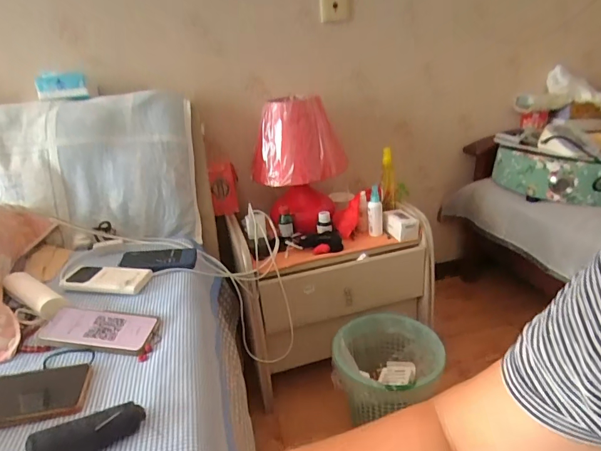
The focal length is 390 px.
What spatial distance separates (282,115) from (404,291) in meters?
0.559

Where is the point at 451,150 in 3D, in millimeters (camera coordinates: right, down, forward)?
(581, -291, 1523)

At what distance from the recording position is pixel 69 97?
947mm

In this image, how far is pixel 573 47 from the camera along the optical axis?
1.263 m

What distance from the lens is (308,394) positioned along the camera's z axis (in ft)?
3.554

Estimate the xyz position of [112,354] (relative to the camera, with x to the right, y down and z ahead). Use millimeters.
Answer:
(-269, 185, 564)

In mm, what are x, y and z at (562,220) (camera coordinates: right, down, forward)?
(694, -12, 1047)

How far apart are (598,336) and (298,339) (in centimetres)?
81.9

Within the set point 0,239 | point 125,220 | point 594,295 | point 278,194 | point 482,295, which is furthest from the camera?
point 482,295

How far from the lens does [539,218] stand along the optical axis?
3.541 feet

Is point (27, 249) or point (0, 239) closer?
point (0, 239)

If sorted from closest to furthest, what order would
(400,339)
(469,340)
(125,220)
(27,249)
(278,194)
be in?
(27,249), (125,220), (400,339), (278,194), (469,340)

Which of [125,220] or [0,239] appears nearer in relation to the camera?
[0,239]

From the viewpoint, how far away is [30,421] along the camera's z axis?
0.459 m

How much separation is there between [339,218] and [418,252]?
0.745 ft

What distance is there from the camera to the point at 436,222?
4.819 ft

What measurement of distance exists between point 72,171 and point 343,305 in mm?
713

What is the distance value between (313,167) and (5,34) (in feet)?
3.213

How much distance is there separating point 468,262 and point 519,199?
49.8cm

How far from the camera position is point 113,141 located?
2.907 feet

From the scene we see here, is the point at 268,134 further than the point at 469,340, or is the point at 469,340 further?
the point at 469,340

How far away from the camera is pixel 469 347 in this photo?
1.303 m

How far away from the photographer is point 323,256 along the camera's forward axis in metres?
0.978
